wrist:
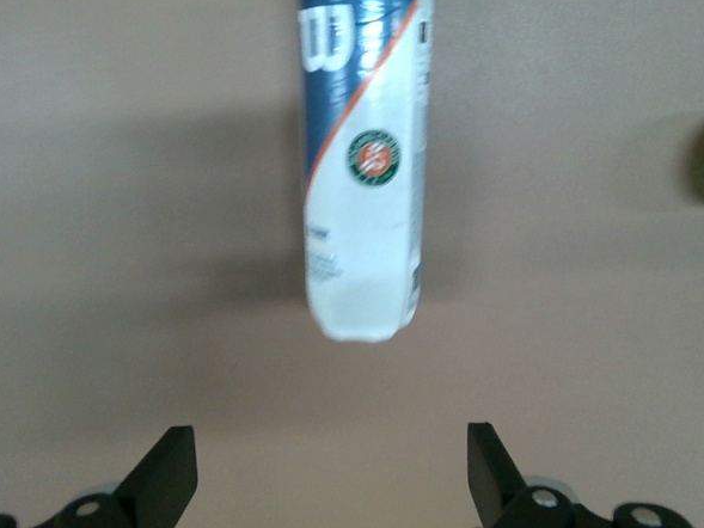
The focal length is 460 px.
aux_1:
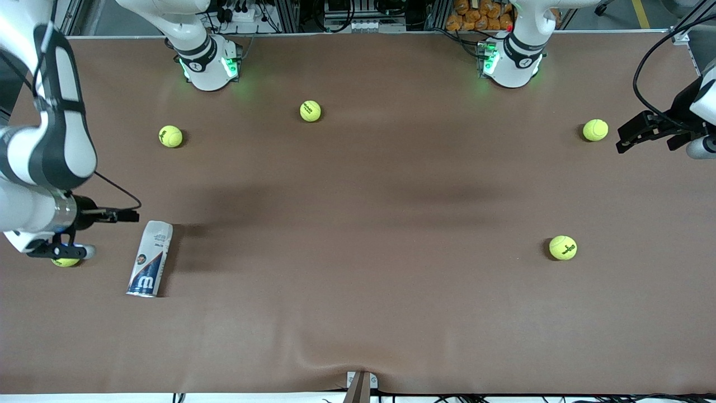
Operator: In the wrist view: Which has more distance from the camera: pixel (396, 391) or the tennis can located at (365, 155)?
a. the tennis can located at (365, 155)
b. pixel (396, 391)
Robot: b. pixel (396, 391)
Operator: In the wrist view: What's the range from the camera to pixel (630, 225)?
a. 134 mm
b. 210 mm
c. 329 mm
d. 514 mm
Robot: c. 329 mm
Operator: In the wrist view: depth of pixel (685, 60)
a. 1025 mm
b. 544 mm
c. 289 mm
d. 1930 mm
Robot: c. 289 mm
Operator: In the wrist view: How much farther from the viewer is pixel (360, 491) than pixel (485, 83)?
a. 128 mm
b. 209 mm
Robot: a. 128 mm
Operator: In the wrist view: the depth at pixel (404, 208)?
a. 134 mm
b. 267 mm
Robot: b. 267 mm
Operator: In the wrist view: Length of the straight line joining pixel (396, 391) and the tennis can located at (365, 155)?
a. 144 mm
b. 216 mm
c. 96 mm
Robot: b. 216 mm
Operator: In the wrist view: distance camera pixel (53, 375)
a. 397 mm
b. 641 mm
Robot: a. 397 mm
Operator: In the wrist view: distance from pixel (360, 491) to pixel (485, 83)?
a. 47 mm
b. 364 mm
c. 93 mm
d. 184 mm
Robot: b. 364 mm
